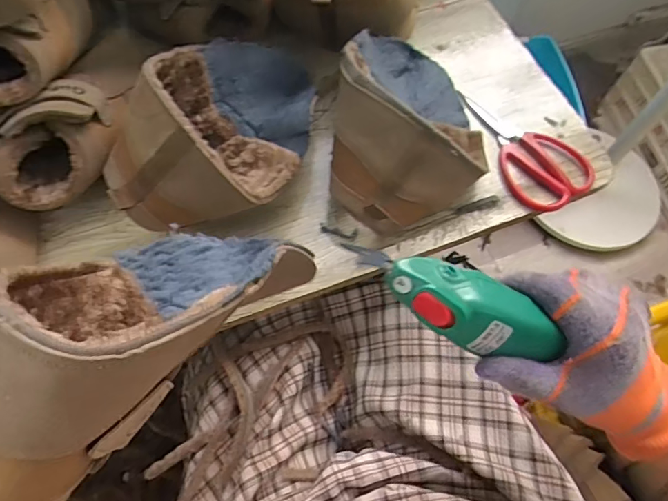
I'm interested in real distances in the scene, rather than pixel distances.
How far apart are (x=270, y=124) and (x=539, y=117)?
0.338 metres

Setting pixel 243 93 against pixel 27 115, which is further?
pixel 243 93

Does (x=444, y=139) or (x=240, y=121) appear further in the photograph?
(x=240, y=121)

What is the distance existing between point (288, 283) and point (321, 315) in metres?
0.189

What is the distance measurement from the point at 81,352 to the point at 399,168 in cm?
34.1

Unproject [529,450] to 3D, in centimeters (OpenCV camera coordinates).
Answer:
(18.0, 18.3, 44.9)

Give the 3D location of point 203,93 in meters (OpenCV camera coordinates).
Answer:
(-0.141, -0.170, 0.529)

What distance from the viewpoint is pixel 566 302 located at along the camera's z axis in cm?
29.1

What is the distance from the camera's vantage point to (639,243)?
110.7 centimetres

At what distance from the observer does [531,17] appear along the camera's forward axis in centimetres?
123.1

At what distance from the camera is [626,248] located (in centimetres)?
111.7

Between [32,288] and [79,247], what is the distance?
0.642ft

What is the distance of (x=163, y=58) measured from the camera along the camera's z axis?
48.4 centimetres

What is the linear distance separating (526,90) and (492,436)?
0.433m

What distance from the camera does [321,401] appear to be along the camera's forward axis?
0.524m

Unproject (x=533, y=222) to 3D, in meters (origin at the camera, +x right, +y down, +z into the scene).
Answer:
(0.472, -0.066, 1.160)

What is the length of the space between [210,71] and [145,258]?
10.07 inches

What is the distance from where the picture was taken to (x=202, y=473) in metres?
0.454

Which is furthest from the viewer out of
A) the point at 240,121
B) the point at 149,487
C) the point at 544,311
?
the point at 149,487

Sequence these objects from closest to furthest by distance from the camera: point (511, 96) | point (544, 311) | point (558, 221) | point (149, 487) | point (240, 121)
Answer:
point (544, 311) < point (240, 121) < point (511, 96) < point (149, 487) < point (558, 221)

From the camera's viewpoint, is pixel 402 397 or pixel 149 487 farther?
pixel 149 487

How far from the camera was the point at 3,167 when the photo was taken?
0.449 meters

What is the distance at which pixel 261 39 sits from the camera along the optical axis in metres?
0.611
